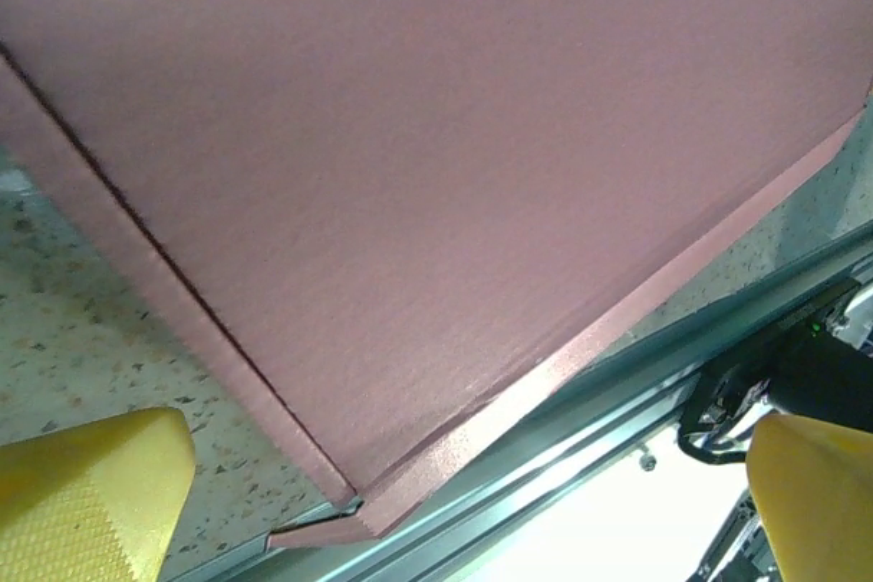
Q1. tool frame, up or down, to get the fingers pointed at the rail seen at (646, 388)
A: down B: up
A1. A

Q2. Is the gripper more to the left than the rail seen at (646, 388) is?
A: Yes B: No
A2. A

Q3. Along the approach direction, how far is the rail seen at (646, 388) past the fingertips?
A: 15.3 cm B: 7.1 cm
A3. A

